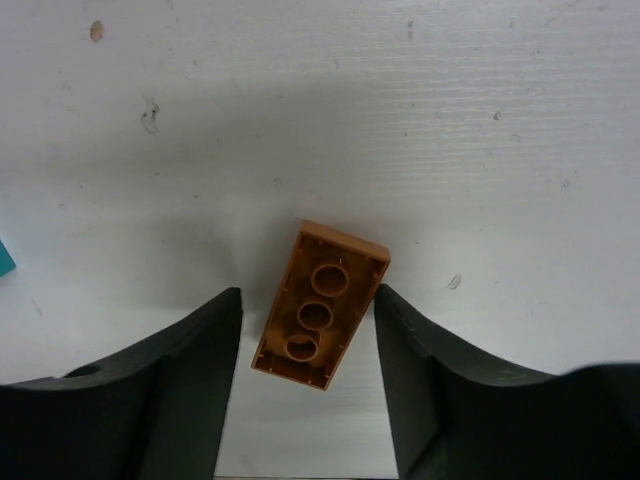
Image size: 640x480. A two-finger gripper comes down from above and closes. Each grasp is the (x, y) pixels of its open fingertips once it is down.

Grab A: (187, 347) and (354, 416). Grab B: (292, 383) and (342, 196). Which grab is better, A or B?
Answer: B

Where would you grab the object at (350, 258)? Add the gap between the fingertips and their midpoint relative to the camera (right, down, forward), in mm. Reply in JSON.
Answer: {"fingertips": [[247, 280], [384, 324]], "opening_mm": 55, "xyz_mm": [-2, 23, 149]}

